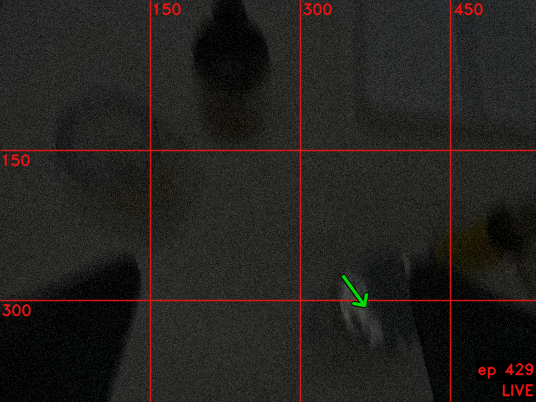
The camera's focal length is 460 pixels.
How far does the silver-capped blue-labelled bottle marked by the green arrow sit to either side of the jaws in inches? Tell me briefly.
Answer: About 1.8 inches right.
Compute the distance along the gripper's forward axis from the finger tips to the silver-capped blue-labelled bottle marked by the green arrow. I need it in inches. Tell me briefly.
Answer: Roughly 1.7 inches.
